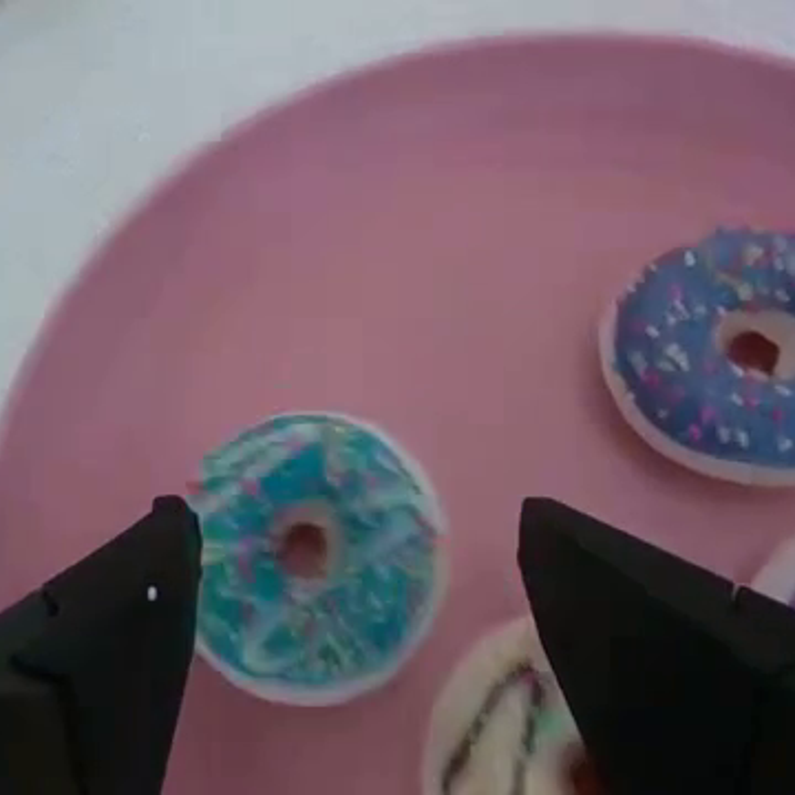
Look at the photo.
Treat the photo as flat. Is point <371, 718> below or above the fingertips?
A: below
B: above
A: below
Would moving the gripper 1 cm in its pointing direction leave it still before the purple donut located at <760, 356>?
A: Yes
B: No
A: Yes
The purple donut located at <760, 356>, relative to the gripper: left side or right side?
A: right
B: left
A: right
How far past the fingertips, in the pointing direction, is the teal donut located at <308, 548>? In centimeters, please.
0.6 cm
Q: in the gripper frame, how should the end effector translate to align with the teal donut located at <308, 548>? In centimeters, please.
0.8 cm to the left / 0.7 cm down
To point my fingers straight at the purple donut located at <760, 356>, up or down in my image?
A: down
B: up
B: up
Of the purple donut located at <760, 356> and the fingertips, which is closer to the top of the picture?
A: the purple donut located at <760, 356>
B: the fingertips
A: the purple donut located at <760, 356>
